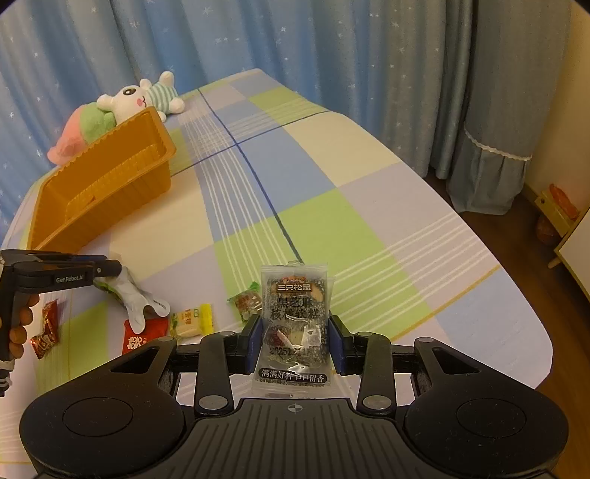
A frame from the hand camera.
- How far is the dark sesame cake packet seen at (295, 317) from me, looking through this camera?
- 0.137 metres.
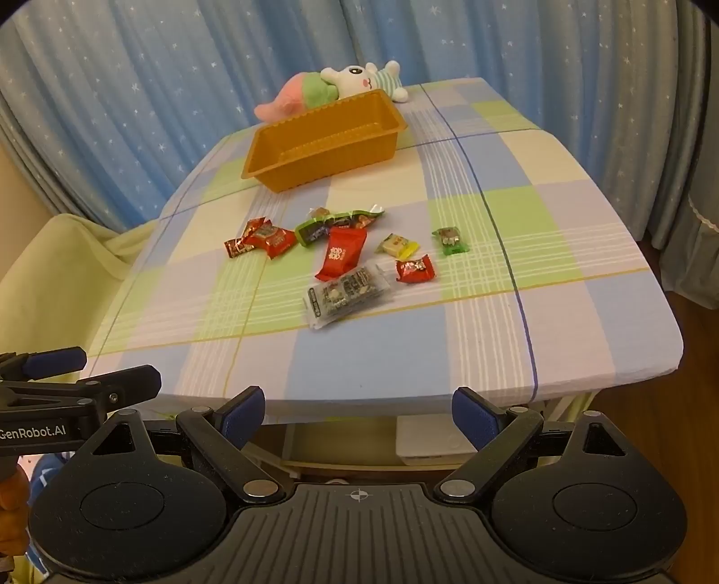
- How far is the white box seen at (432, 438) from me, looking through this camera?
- 0.681 metres.
